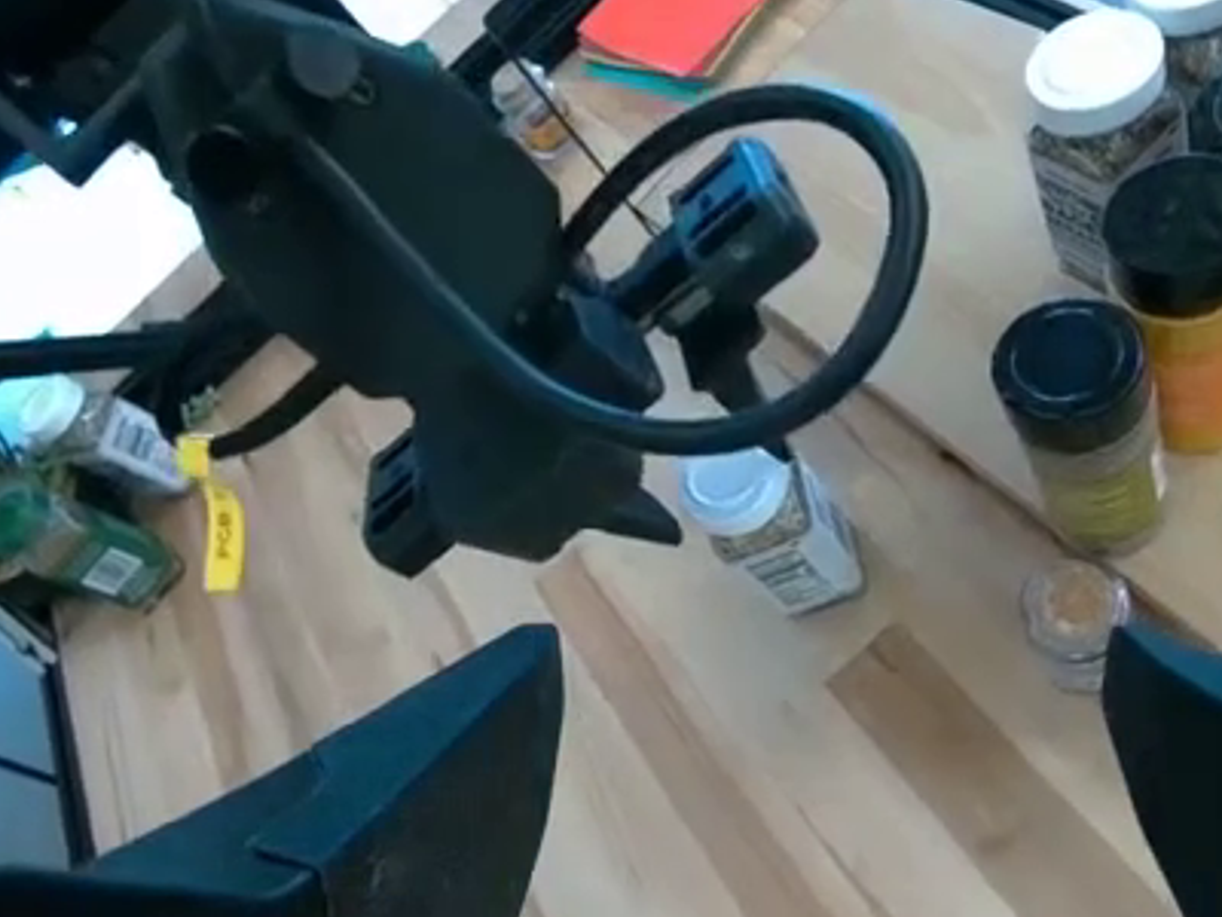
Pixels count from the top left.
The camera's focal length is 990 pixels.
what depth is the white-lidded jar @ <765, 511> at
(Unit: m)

0.370 m.

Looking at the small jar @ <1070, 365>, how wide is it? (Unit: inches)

1.5 in.

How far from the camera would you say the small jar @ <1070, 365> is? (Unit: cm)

28.9 cm.

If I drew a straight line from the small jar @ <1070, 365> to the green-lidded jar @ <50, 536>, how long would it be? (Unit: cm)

61.6 cm.

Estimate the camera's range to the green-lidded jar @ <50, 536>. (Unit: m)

0.605 m.

